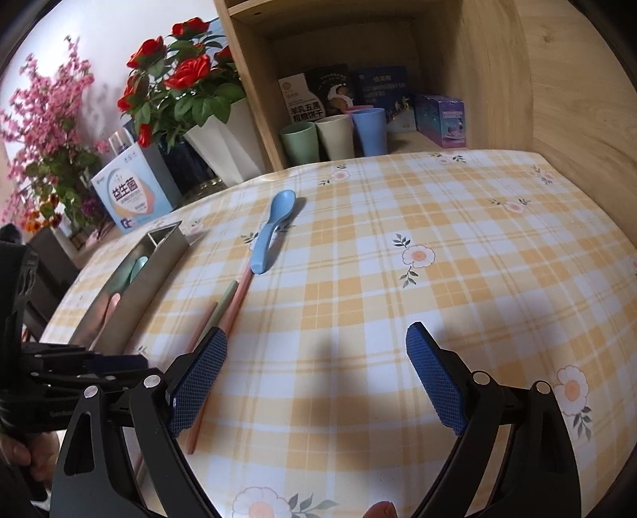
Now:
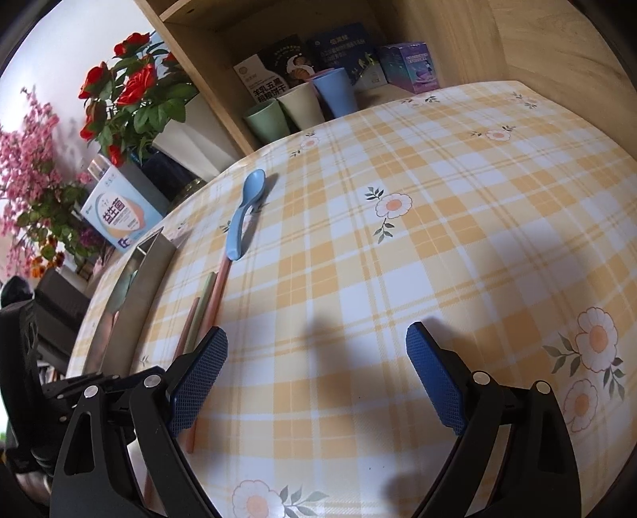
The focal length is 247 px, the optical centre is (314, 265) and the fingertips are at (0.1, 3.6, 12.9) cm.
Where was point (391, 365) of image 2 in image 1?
[406, 393]
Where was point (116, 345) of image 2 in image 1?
[112, 328]
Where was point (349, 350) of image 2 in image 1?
[371, 377]
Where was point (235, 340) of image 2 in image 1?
[254, 352]
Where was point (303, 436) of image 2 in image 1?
[318, 449]
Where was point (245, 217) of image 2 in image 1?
[272, 235]
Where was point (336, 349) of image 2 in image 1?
[359, 374]
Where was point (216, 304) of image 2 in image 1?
[234, 312]
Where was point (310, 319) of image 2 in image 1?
[335, 345]
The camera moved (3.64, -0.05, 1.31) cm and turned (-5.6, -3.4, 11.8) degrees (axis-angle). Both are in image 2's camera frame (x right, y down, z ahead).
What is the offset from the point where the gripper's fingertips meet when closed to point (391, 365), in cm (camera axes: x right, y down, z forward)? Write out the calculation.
Match in image 1: (406, 393)
Lens distortion: too large to triangulate
Depth ≈ 11.5 cm
Right of the camera ≈ 4.0 cm
Down from the camera ≈ 5.1 cm
Offset = (right, down, depth) - fingertips = (4.0, 5.1, 11.5) - (0.1, 3.6, 12.9) = (3.9, 1.5, -1.4) cm
Between the fingers? maybe
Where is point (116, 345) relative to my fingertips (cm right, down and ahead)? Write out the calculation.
Match in image 1: (112, 328)
Lens distortion: too large to triangulate
Depth ≈ 20.6 cm
Right of the camera ≈ -23.0 cm
Down from the camera ≈ 9.3 cm
Offset = (right, down, depth) - fingertips = (-23.0, 9.3, 20.6) - (0.1, 3.6, 12.9) = (-23.1, 5.7, 7.7) cm
Between the fingers? no
